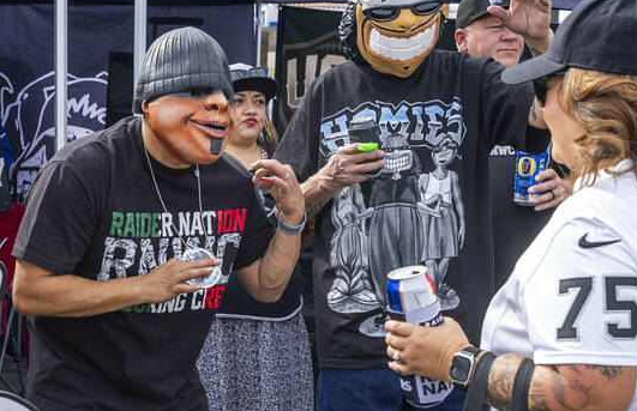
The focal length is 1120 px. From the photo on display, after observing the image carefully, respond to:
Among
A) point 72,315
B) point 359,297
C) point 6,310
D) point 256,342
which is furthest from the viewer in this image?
point 6,310

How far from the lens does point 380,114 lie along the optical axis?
128 inches

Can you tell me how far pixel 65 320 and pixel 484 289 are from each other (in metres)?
1.23

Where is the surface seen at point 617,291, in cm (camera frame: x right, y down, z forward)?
(43, 13, 164)

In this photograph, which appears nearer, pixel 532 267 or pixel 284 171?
pixel 532 267

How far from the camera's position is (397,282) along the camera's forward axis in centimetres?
189

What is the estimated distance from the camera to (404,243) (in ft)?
10.6

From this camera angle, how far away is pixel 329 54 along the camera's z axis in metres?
7.56

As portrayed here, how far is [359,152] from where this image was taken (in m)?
3.05

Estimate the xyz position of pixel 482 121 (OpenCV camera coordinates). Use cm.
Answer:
(49, -25, 338)

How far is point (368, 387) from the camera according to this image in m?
3.18

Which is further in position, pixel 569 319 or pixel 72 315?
pixel 72 315

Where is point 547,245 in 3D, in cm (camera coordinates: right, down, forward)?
(35, 6, 172)

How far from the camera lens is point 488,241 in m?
3.34

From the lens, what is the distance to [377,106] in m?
3.27

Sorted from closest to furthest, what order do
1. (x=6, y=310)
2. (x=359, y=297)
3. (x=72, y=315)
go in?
(x=72, y=315) < (x=359, y=297) < (x=6, y=310)

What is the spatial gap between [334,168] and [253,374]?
1.36 m

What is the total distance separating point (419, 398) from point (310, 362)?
1.04m

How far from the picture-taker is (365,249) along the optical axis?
10.6ft

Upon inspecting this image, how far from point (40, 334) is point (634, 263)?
173 cm

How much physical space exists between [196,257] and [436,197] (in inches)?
32.4

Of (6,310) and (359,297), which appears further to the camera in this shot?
(6,310)

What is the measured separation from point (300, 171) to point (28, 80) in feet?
15.5
